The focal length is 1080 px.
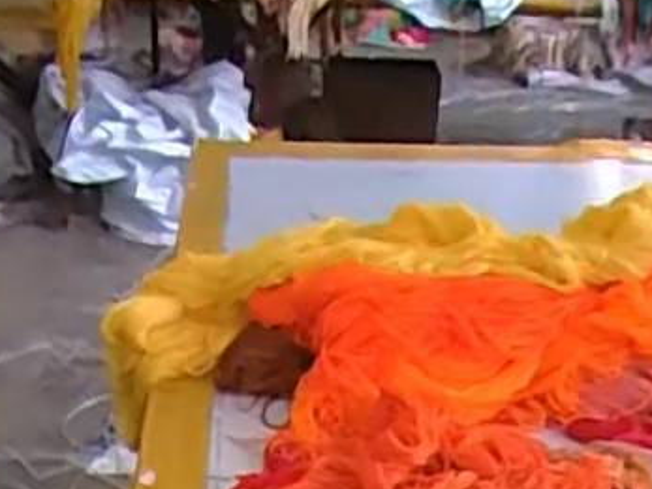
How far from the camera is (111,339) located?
0.852 m

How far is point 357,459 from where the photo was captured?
0.669 meters

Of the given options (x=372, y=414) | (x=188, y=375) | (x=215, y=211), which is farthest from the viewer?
(x=215, y=211)

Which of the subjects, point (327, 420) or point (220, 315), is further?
point (220, 315)

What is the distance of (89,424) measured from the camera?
7.065ft

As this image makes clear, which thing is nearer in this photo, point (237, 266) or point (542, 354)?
point (542, 354)

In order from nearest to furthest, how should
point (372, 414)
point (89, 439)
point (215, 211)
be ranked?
point (372, 414) < point (215, 211) < point (89, 439)

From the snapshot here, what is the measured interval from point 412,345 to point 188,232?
0.585 metres

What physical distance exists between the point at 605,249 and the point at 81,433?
154.8 cm

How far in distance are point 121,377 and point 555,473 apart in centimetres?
37.1

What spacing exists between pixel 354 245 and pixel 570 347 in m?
0.187

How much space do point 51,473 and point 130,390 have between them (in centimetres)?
127.3

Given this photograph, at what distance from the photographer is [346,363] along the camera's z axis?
73.2 cm

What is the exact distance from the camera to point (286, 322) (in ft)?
2.611

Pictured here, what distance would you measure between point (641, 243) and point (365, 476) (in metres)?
0.296

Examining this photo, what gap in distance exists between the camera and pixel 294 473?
67.0 centimetres

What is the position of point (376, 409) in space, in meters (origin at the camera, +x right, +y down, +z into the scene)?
(0.034, 0.110, 0.726)

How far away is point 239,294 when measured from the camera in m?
0.847

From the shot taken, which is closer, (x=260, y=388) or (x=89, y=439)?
(x=260, y=388)

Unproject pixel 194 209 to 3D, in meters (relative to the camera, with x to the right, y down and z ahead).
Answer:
(-0.156, -0.041, 1.289)

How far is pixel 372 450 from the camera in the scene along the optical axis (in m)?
0.673

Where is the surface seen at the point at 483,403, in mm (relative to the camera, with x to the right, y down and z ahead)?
(108, 109, 740)

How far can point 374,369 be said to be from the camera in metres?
0.761
